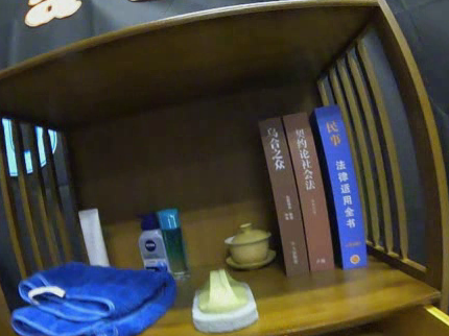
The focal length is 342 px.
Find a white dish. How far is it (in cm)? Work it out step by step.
Pixel: (224, 303)
Edges: (192, 306), (253, 296)
Size in pixels = sqrt((253 - 192)**2 + (306 - 296)**2) = 62 px
Real size ~ 7.0 cm
Depth = focal length * real size / size in pixels = 342 * 7.0 / 62 = 38.6 cm
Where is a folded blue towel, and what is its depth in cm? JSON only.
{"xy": [91, 302], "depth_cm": 38.4}
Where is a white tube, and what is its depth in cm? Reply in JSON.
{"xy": [93, 238], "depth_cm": 61.4}
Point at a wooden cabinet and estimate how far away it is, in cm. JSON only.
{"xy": [194, 59], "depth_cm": 42.2}
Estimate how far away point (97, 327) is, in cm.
34.8
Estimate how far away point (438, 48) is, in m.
0.663
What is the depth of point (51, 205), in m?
0.591
